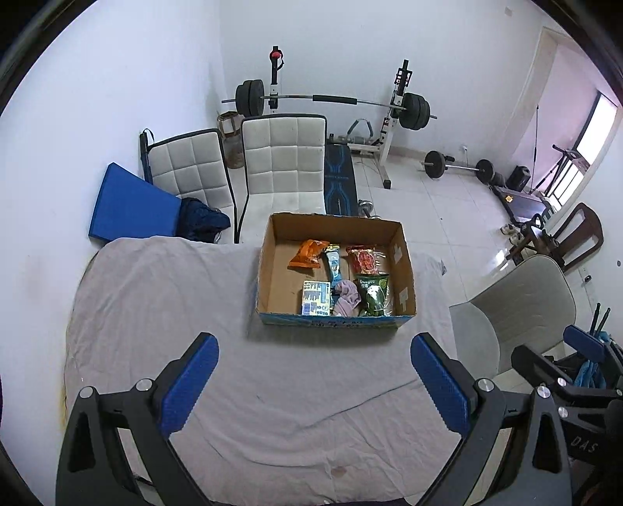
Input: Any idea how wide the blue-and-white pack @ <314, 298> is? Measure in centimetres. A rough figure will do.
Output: About 7 cm.
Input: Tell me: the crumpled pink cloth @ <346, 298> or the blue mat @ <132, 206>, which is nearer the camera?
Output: The closer one is the crumpled pink cloth.
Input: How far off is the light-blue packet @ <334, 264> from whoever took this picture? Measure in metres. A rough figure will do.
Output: 0.59 m.
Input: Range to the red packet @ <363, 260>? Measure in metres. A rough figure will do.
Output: Depth: 0.59 m.
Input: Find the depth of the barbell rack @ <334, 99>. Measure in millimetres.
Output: 1450 mm.
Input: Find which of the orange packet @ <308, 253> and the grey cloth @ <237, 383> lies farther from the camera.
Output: Probably the orange packet.
